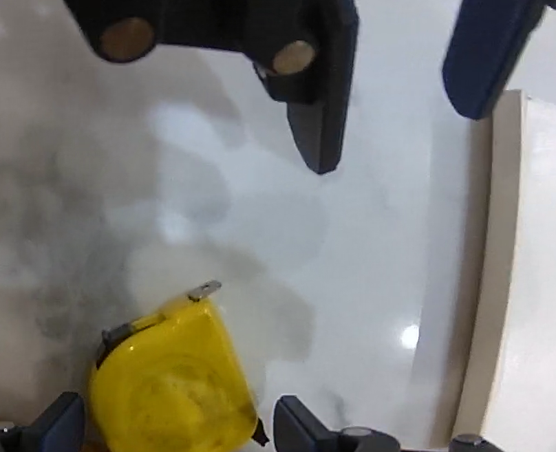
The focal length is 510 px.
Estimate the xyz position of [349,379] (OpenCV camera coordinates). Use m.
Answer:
(0.030, 0.060, 0.198)

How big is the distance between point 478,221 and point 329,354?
0.288 ft

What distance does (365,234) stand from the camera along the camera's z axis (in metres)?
0.199

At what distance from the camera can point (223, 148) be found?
0.601ft

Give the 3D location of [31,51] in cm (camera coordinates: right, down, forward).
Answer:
(-8.6, -6.6, 16.5)

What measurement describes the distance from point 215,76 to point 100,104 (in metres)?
0.043

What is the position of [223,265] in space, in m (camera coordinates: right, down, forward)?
(-0.019, 0.014, 0.184)

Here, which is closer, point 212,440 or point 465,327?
point 212,440

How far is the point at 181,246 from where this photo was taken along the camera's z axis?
0.589 feet

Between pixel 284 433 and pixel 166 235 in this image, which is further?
pixel 166 235

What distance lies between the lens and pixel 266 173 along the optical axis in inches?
7.38

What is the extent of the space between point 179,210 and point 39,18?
0.090m

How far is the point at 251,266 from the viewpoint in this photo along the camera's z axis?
18.6cm

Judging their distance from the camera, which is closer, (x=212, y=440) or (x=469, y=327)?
(x=212, y=440)

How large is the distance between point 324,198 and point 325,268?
0.086ft

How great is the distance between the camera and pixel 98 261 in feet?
0.565

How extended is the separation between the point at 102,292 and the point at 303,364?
0.264 feet

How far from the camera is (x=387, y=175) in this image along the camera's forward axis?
20.1 cm

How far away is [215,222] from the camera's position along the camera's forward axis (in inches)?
7.20

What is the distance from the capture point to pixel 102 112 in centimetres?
17.2

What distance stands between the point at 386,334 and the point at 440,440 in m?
0.061
